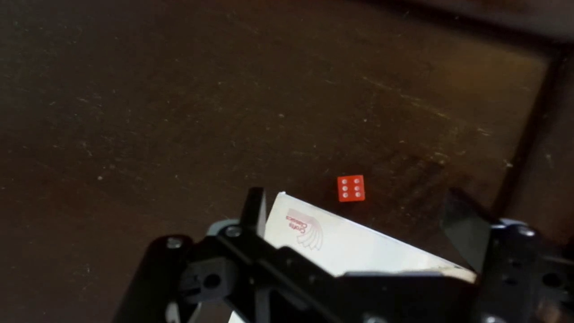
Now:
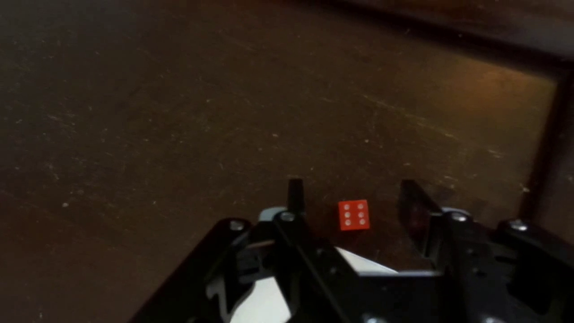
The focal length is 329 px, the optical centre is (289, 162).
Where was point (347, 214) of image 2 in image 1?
[344, 188]
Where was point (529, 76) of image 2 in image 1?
[521, 56]
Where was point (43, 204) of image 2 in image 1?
[80, 178]
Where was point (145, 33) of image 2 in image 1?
[159, 18]
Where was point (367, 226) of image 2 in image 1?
[362, 198]
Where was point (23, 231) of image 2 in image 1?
[66, 200]
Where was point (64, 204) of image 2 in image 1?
[99, 178]
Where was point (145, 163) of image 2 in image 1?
[166, 141]
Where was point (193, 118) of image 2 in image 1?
[206, 100]
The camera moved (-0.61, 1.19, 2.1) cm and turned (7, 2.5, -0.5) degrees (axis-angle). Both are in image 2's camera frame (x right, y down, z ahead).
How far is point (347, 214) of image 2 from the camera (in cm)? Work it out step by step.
Match in image 1: (344, 188)
Lens distortion: small
With the camera's turn undone = (344, 188) rotated by (-7, -2.5, 0.5) degrees = (330, 229)
Shift in x = 330 − 347 = -17 px
Pixels from centre = 330 − 289 = 41 px
Depth = (focal length × move right − pixels from centre × move ahead) ÷ shift = (329 × (-0.61) − 41 × 2.1) ÷ (-17) = (-200.69 − 86.1) ÷ (-17) = -286.79 ÷ (-17) = 16.9 cm
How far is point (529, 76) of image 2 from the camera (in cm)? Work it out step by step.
Match in image 1: (521, 56)
Lens distortion: small
With the camera's turn undone = (521, 56) rotated by (-7, -2.5, 0.5) degrees = (494, 103)
Shift in x = 494 − 529 = -35 px
Pixels from centre = 494 − 289 = 205 px
Depth = (focal length × move right − pixels from centre × move ahead) ÷ shift = (329 × (-0.61) − 205 × 2.1) ÷ (-35) = (-200.69 − 430.5) ÷ (-35) = -631.19 ÷ (-35) = 18.0 cm
